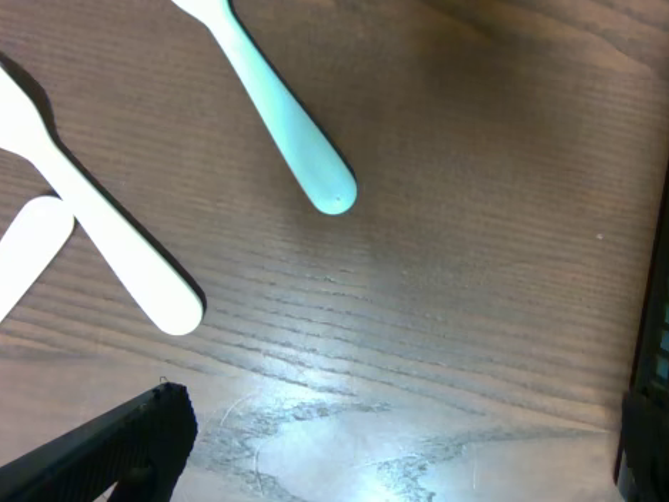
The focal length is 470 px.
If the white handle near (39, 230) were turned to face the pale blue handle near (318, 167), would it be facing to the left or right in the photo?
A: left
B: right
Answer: B
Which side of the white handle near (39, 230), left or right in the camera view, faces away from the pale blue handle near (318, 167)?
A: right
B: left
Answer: B
